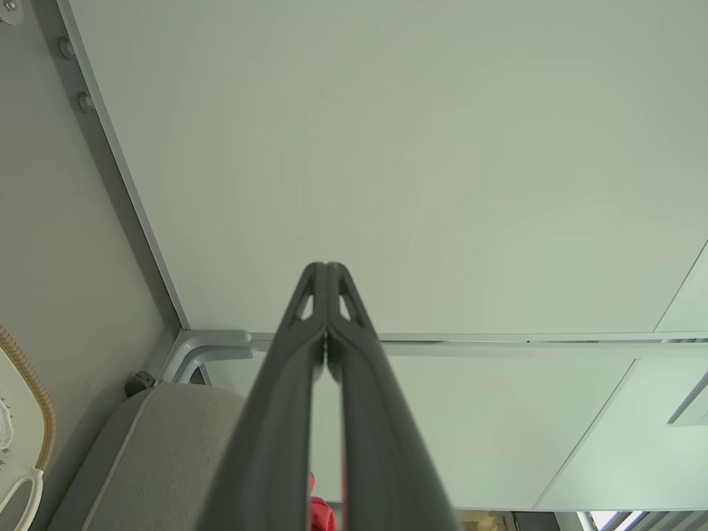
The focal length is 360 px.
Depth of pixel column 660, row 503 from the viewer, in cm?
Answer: Estimated at 148.4 cm.
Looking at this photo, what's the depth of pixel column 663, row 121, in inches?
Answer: Maybe 24.1 in.
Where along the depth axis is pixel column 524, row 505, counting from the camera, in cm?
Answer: Roughly 145.3 cm.
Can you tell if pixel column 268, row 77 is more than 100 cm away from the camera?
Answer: no
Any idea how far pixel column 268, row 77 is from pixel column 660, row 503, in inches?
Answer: About 80.8 in.
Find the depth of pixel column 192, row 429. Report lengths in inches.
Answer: That's 24.1 in.
